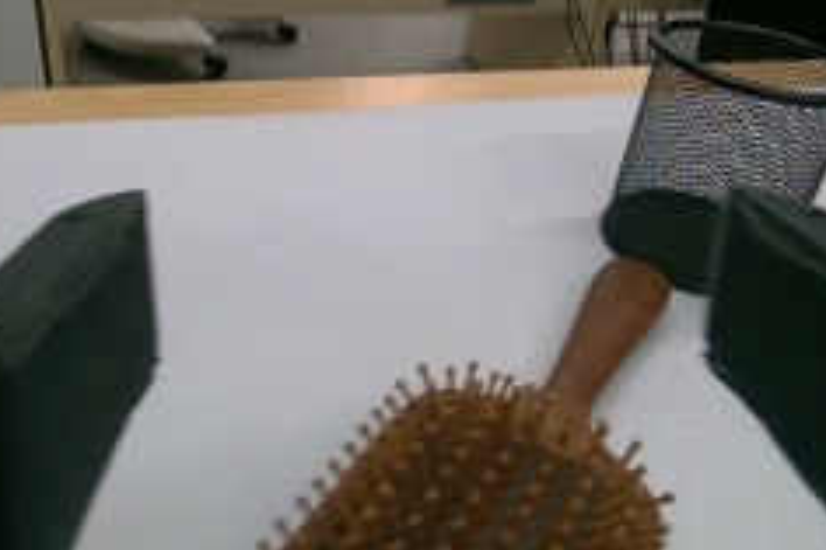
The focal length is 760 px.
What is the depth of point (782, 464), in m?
0.253
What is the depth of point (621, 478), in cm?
21.8
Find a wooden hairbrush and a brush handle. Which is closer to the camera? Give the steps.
Wooden hairbrush: at (484, 513), depth ≈ 20.4 cm
Brush handle: at (628, 289), depth ≈ 30.1 cm
Depths: 20.4 < 30.1
Closer: wooden hairbrush
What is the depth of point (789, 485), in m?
0.246
